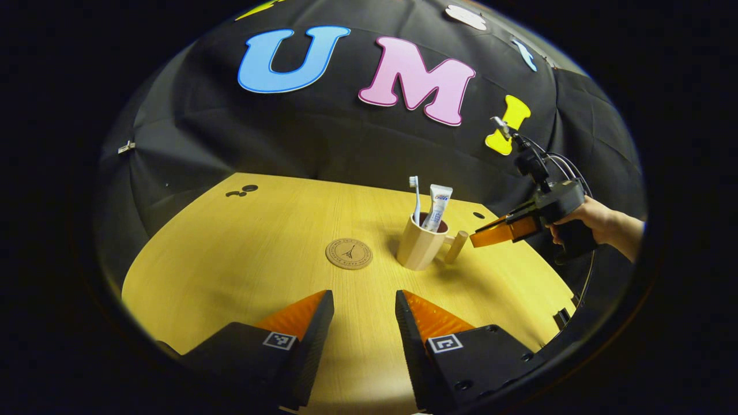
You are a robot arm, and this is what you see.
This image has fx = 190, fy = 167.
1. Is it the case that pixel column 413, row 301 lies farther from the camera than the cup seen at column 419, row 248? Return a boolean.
false
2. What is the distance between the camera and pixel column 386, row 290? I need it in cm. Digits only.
27.9
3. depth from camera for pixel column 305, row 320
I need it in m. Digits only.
0.095
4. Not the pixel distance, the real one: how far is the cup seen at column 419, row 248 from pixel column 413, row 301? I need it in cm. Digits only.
19.6
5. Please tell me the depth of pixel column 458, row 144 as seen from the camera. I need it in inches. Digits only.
22.1
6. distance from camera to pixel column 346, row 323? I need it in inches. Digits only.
8.3
